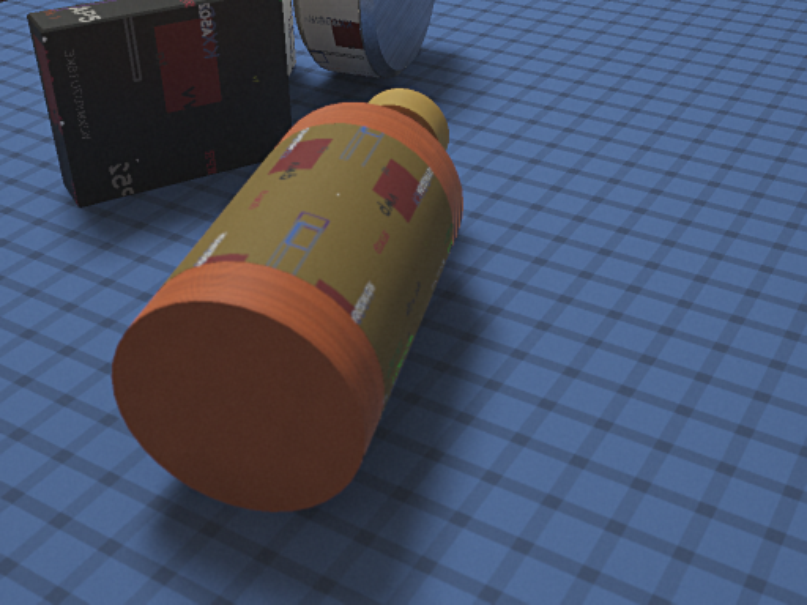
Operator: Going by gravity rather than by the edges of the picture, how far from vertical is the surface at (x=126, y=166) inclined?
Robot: 0°
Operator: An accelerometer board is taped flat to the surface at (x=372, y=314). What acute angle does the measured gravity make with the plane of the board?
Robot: 31°
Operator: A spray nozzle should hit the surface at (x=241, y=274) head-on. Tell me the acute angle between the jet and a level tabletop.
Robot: 89°
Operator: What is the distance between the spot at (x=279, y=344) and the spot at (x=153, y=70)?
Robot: 0.172 meters
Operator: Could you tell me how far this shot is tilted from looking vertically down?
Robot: 56°
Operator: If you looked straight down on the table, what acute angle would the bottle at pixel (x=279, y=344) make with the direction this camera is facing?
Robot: 15°
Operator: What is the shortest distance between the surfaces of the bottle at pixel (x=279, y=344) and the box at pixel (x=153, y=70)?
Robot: 0.047 meters
